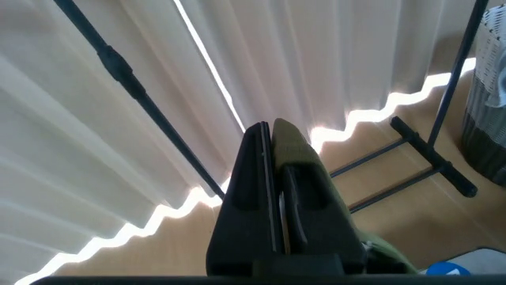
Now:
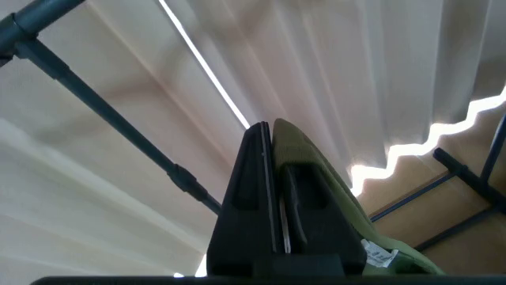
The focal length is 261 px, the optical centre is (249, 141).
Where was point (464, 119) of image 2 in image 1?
[420, 90]
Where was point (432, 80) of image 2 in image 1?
[393, 40]
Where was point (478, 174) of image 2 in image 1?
[426, 141]
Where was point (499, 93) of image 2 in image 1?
[451, 71]
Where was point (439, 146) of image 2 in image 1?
[395, 115]
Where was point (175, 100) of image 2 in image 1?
[127, 13]
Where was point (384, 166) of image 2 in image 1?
[343, 129]
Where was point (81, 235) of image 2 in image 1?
[14, 161]
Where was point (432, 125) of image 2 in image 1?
[390, 94]
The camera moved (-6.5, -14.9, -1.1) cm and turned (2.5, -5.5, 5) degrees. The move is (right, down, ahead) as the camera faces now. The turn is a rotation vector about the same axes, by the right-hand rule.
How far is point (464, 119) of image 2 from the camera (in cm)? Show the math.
Match in image 1: (420, 90)
Lens distortion: small
With the camera's turn undone = (420, 90) rotated by (-2.5, 5.5, -5) degrees = (451, 82)
Disparity in y = 82 - 119 = -37 px
Pixels from centre = 82 - 141 = -59 px
Depth = (focal length * move down - pixels from centre * move ahead) / disparity = (261 * (-14.9) - (-59) * (-1.1)) / (-37) = (-3888.9 - 64.9) / (-37) = -3953.8 / (-37) = 106.9 cm
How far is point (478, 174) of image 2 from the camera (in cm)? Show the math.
Match in image 1: (426, 141)
Lens distortion: too large to triangulate
Depth ≈ 94.6 cm
